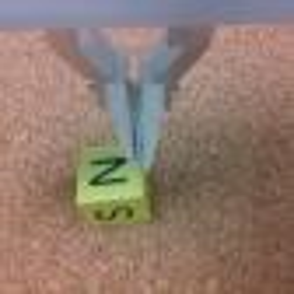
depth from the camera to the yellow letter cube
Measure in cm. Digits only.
18.9
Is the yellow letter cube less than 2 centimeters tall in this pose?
nope
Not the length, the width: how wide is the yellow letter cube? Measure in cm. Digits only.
3.5
